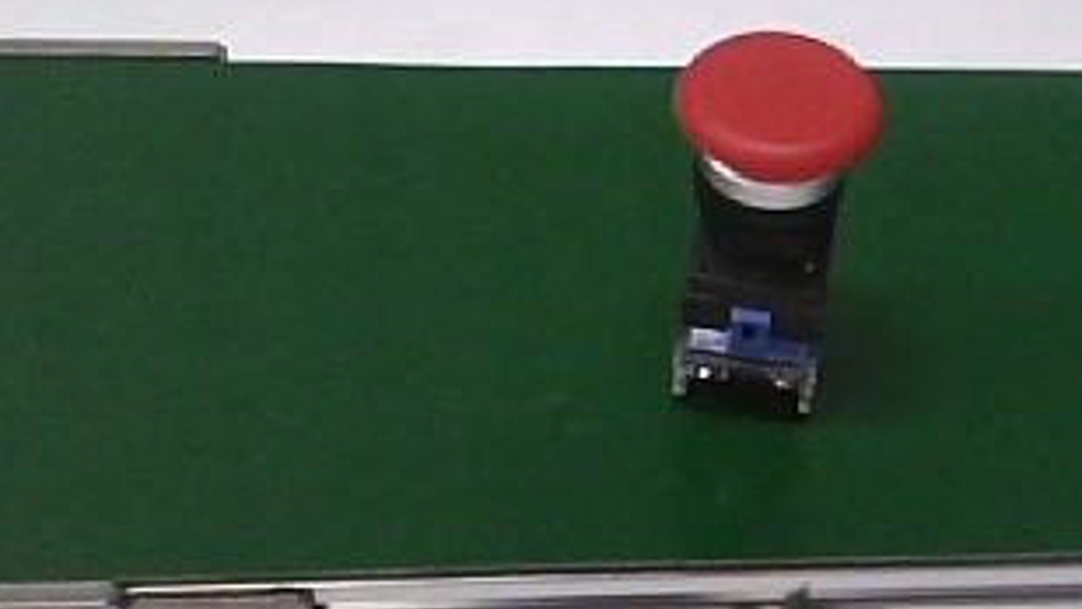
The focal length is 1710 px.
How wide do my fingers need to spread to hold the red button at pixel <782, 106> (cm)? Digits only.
3.7
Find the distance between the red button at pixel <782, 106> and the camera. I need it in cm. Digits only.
30.9
